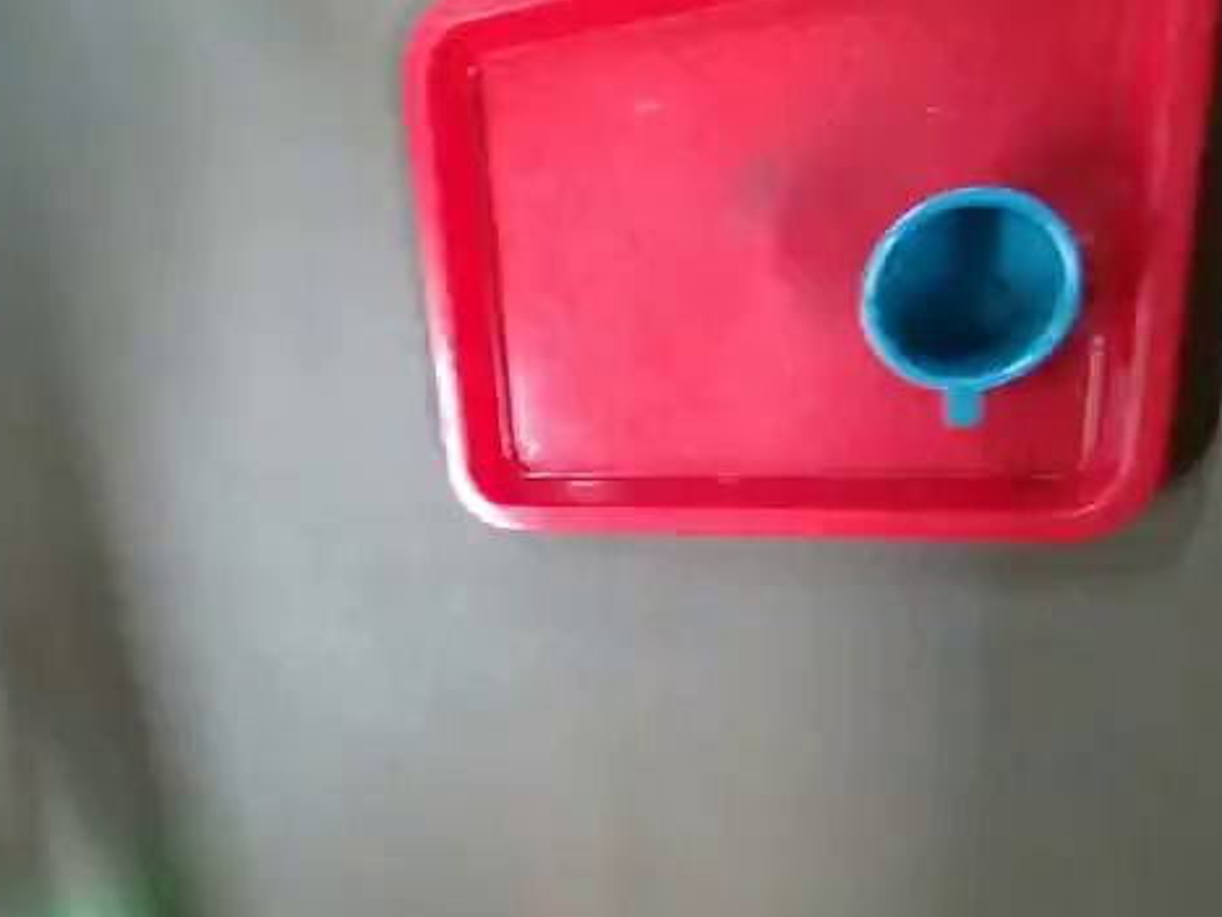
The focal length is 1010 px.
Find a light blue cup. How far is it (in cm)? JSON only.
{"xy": [975, 278], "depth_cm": 43.7}
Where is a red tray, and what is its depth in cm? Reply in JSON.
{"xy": [667, 152], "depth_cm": 47.9}
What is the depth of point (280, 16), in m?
0.541
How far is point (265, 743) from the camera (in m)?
0.728
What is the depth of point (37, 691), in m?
0.822
